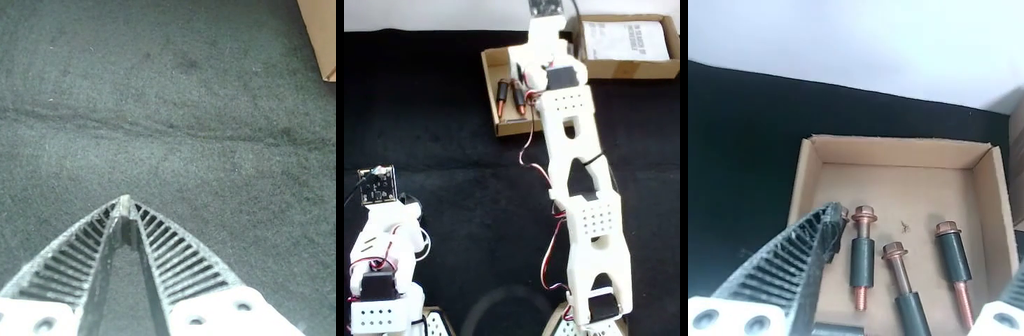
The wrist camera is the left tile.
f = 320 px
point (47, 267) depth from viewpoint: 8.6 centimeters
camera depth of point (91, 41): 21.2 centimeters
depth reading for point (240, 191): 18.6 centimeters
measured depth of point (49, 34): 20.9 centimeters
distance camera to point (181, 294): 8.5 centimeters
